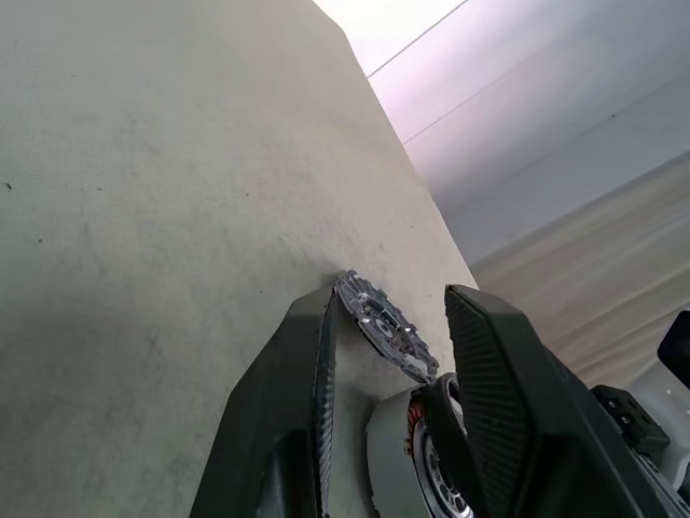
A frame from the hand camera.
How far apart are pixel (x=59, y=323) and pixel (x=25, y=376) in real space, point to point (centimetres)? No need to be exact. I'd say 2 cm.
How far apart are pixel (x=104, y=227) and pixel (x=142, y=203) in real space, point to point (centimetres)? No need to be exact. I'd say 2 cm.
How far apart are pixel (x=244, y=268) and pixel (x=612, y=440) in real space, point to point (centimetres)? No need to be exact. I'd say 16 cm.
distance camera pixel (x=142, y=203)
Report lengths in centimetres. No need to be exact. Somewhere near 17 cm.
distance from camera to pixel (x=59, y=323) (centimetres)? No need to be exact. Close to 12 cm.
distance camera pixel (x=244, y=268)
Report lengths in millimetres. The depth is 198 mm.
